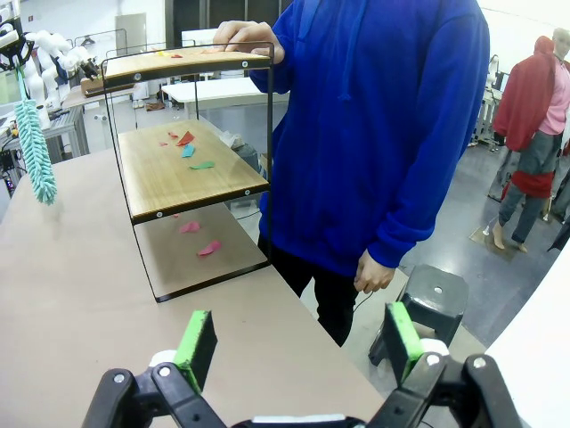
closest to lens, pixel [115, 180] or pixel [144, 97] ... pixel [115, 180]
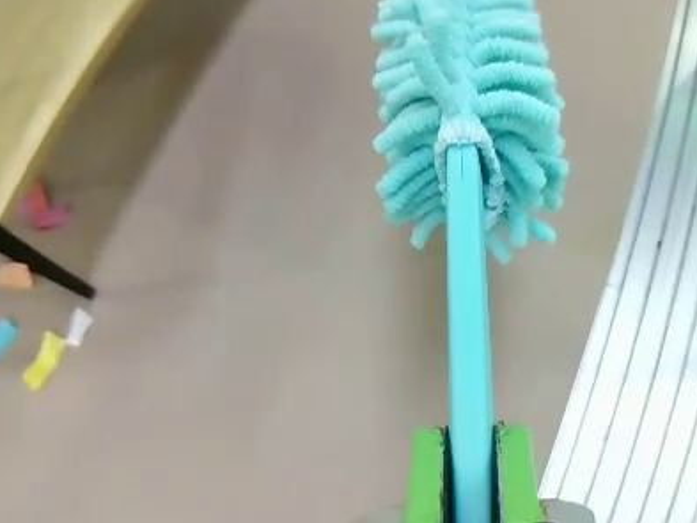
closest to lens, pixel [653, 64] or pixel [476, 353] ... pixel [476, 353]
